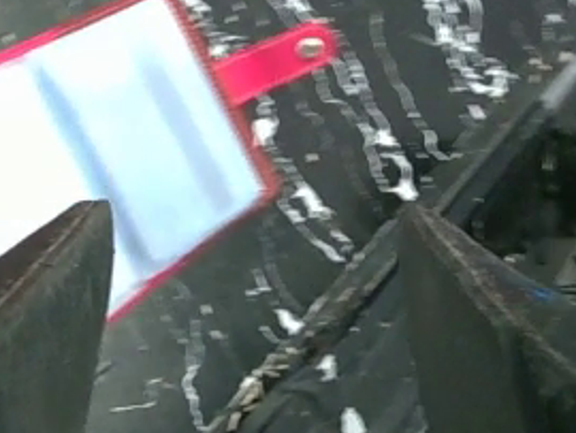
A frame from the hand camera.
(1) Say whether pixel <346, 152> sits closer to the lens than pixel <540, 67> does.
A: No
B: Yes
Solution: B
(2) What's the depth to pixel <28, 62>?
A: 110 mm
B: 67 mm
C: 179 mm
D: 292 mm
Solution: D
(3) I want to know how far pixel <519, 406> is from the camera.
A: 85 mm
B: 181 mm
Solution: A
